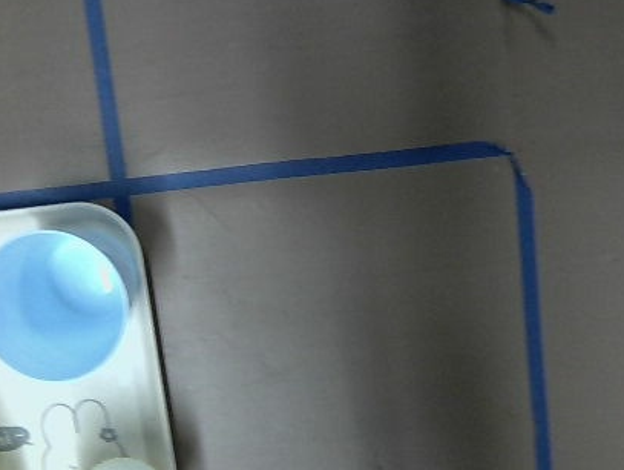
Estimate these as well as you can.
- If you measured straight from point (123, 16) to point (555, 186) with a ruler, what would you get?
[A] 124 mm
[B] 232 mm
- [B]
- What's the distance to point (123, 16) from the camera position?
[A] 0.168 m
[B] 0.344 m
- [B]
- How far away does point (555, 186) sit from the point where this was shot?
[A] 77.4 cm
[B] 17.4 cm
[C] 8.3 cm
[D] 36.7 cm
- [D]
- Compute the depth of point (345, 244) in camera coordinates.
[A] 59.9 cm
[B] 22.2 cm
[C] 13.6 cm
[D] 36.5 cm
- [D]
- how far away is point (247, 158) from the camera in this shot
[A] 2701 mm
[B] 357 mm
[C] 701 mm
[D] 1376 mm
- [B]
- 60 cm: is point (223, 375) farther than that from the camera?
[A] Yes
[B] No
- [B]
